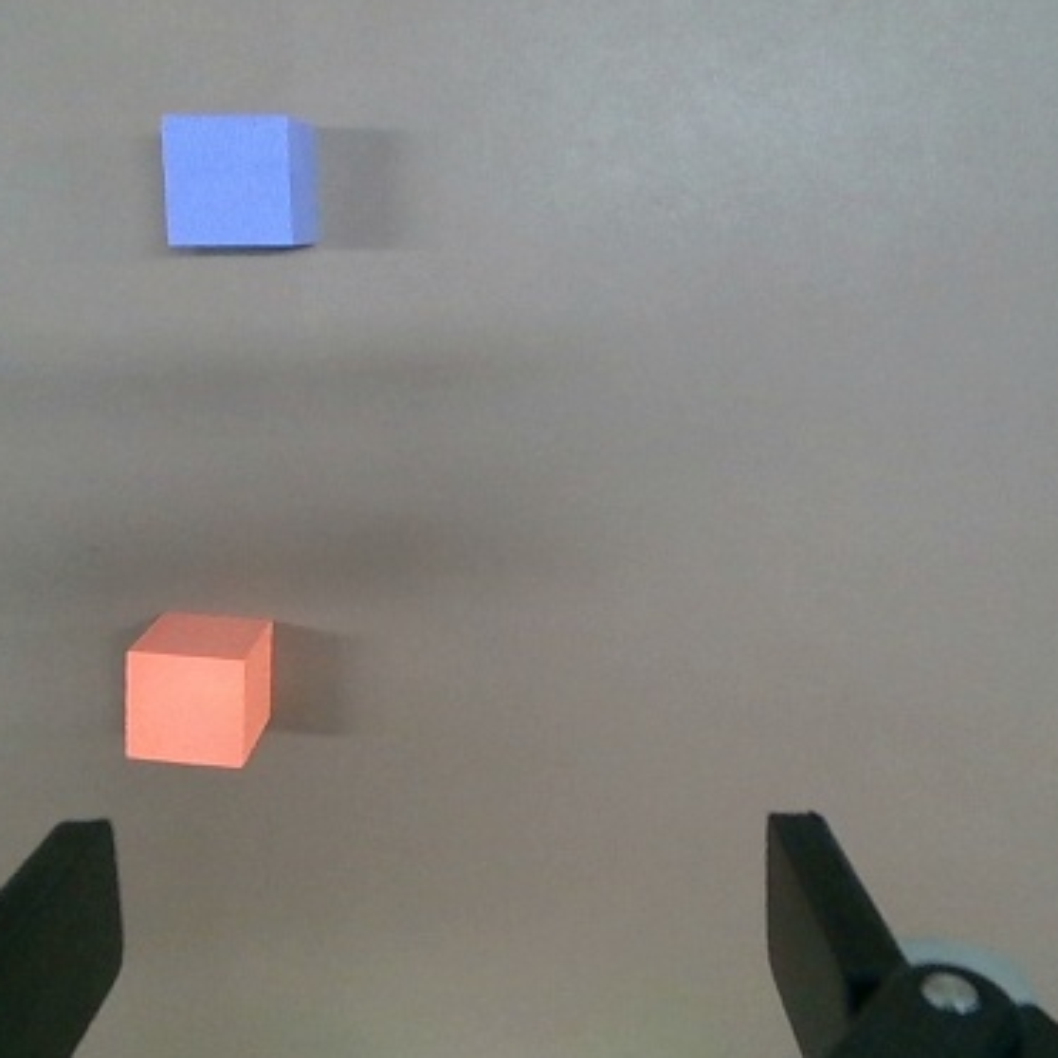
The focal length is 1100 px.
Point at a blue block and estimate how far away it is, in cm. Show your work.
Position in the image: (240, 174)
Endpoints: (240, 118), (240, 246)
Size in the image = 246 - 118 = 128 px
Physical size ≈ 5.8 cm
Distance from the camera = focal length * physical size / size in the image = 1100 * 5.8 / 128 = 49.8 cm
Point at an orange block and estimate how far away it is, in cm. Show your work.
Position in the image: (197, 672)
Endpoints: (193, 762), (201, 614)
Size in the image = sqrt((201 - 193)^2 + (762 - 614)^2) = 148 px
Physical size ≈ 7.9 cm
Distance from the camera = focal length * physical size / size in the image = 1100 * 7.9 / 148 = 58.7 cm
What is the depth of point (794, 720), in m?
0.623
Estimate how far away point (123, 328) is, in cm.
58.8
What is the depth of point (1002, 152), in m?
0.556
